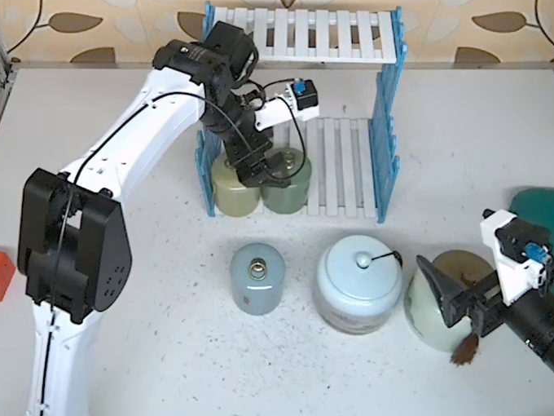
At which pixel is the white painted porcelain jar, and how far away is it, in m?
(358, 278), 0.822 m
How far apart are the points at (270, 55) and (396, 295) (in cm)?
37.7
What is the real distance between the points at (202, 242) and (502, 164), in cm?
55.1
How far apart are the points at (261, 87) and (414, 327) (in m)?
0.419
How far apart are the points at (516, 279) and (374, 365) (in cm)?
33.5
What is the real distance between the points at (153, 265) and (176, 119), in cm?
40.5
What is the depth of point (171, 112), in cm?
62.3
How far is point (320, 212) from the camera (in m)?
0.997
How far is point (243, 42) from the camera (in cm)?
77.2
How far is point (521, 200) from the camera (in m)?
0.986
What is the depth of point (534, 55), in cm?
124.2
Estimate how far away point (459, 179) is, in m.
1.059
